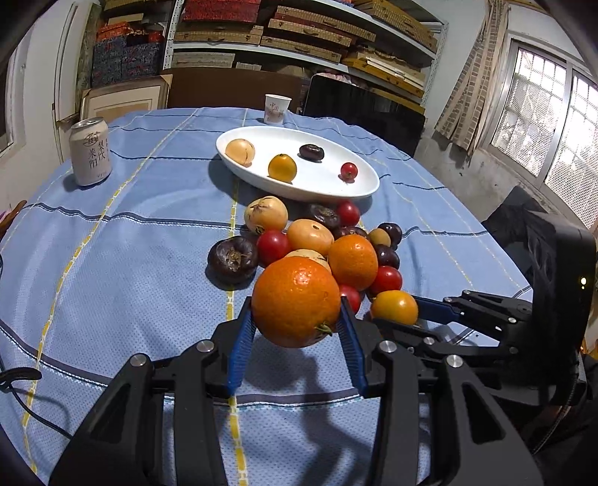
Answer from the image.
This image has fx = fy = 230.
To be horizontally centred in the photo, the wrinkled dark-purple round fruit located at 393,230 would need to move left.
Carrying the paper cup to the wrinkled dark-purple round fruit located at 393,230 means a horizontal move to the right in the frame.
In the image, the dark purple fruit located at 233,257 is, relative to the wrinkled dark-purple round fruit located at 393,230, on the left.
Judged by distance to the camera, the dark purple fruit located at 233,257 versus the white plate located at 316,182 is closer.
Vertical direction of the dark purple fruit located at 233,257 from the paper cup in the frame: down
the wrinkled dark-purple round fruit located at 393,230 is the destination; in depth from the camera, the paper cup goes closer
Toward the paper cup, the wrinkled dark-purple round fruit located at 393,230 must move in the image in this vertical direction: up.
